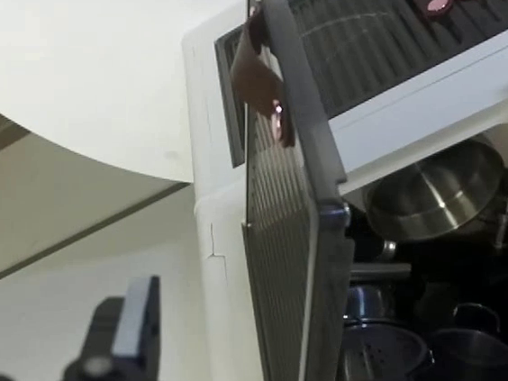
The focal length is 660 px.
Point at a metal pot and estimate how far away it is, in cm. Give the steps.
Position in the image: (426, 200)
Edges: (371, 225), (503, 165)
Size in the image = √((503 - 371)² + (225 - 165)²) = 145 px
True size ≈ 9.8 cm
Depth = focal length · true size / size in the image = 660 · 9.8 / 145 = 44.6 cm
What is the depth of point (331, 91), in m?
0.499
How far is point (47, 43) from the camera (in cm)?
71.6
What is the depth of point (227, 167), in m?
0.536
